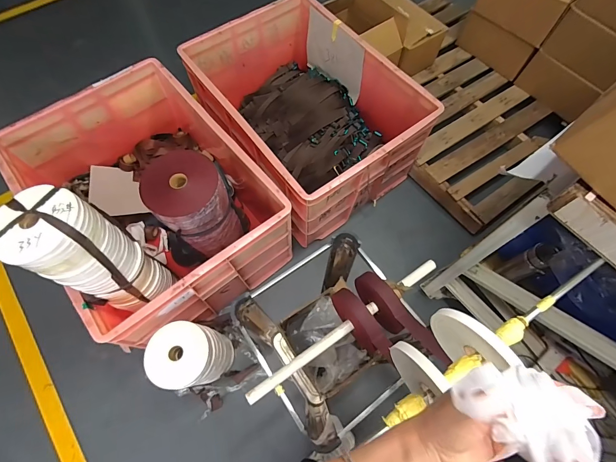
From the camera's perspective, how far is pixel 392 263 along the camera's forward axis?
1460 millimetres

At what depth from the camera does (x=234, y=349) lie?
1.205 meters

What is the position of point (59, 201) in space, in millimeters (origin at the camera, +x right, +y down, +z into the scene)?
(-499, -60, 649)

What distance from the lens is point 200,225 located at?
788 mm

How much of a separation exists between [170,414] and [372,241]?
1.008 meters

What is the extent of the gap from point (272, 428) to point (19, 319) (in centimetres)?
105.0

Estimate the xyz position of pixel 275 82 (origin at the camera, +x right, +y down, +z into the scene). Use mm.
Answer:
(-164, -749, 1616)

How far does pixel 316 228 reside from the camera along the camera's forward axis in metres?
1.295

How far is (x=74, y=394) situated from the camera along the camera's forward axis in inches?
45.33

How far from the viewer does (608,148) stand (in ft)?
1.466

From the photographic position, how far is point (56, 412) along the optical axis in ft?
3.695

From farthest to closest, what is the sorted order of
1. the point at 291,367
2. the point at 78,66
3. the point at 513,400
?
the point at 78,66
the point at 291,367
the point at 513,400

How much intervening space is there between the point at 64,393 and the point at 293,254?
960 mm

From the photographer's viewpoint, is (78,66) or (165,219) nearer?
(165,219)

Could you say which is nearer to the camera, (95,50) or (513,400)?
(513,400)

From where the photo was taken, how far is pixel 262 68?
1.563m

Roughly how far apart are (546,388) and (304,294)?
1206mm

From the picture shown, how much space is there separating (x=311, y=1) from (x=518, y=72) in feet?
3.518

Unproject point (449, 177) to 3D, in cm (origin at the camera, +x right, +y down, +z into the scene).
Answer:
(61.9, -23.4, 141.8)

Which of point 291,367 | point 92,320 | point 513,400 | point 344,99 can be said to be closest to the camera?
point 513,400

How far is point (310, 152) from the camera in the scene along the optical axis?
143.4 cm

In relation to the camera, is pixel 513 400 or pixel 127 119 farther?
pixel 127 119

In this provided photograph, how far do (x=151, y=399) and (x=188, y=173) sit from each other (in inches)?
32.84
